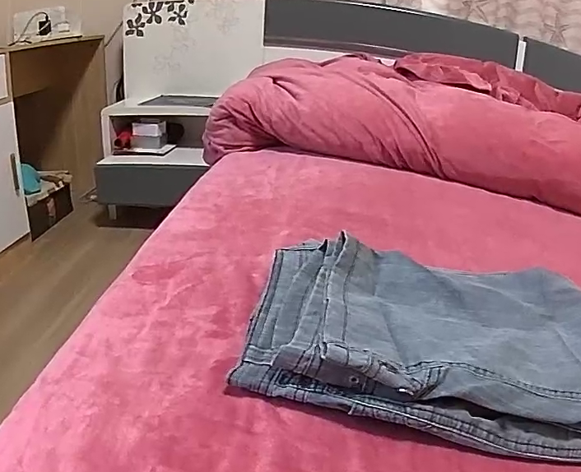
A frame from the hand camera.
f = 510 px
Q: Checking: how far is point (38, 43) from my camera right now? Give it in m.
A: 1.55
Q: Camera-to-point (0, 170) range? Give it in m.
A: 1.36
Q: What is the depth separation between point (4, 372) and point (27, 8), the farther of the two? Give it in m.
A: 0.84
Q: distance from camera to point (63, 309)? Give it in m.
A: 1.29
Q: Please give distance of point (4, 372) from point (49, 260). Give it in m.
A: 0.59
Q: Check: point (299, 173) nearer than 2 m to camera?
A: yes
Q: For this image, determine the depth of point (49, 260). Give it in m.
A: 1.55
